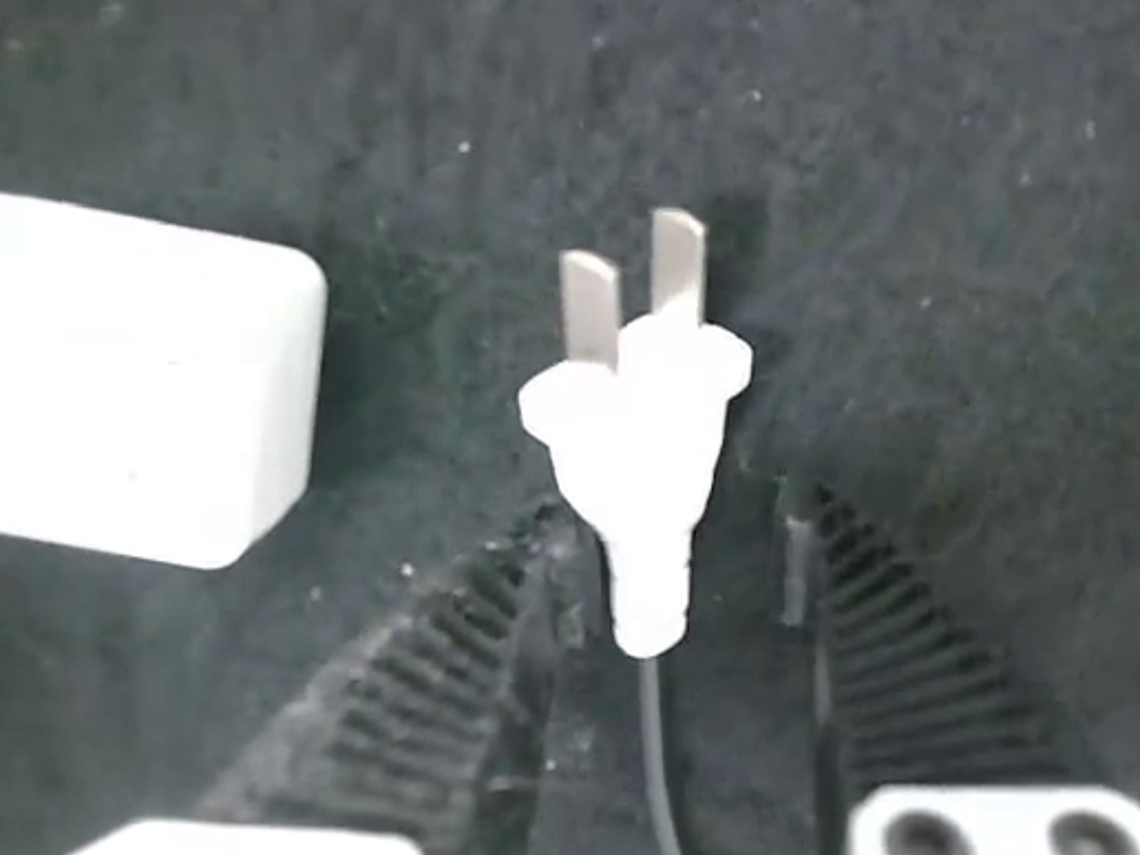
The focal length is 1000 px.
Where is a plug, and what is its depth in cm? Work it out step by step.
Pixel: (635, 423)
Opposite edges: (520, 399), (719, 450)
Size in the image = sqrt((719 - 520)^2 + (450 - 399)^2) = 205 px
Physical size: about 2.2 cm
Depth = focal length * physical size / size in the image = 1000 * 2.2 / 205 = 10.7 cm
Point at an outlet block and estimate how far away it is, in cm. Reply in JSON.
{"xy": [144, 414], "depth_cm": 9.3}
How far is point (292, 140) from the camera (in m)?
0.106
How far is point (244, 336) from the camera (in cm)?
9.4
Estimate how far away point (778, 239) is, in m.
0.109
